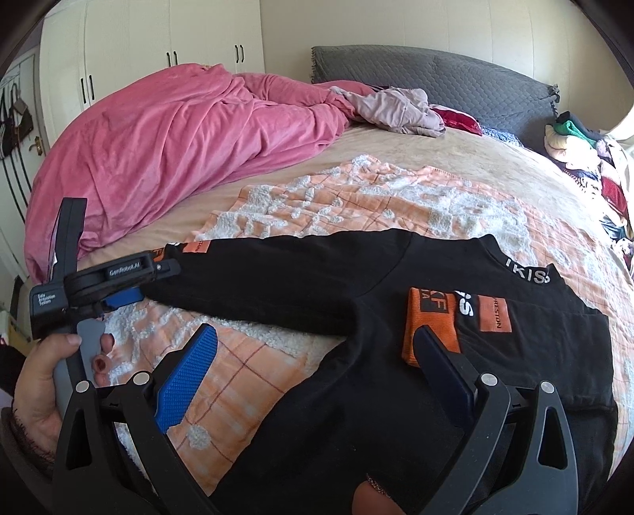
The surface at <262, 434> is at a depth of 13.3 centimetres.
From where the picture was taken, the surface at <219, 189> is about 51.8 centimetres away.
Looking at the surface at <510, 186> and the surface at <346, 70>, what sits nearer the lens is the surface at <510, 186>.
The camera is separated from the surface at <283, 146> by 59.7 centimetres.
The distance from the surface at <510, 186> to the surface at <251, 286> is 74.5 centimetres.
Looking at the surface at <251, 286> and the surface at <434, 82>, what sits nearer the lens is the surface at <251, 286>.
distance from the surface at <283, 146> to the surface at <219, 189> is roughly 21.1 centimetres
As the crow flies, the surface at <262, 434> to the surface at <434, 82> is 215.0 centimetres.
